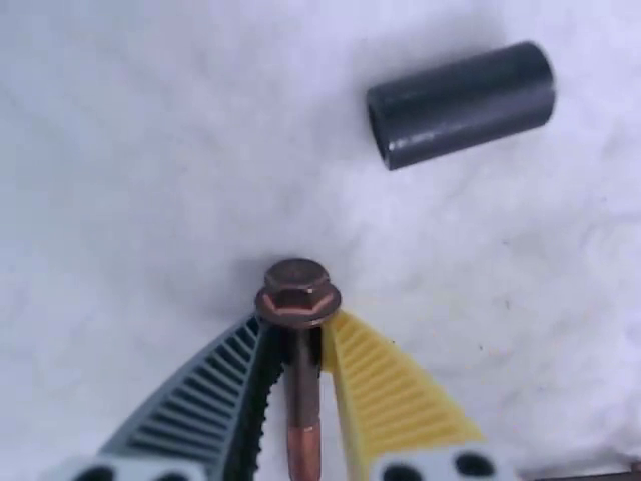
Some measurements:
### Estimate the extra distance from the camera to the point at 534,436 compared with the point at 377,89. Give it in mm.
47 millimeters

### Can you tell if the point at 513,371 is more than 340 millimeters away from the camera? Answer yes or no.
no

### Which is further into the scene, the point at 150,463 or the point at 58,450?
the point at 58,450

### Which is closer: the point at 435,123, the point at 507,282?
the point at 435,123

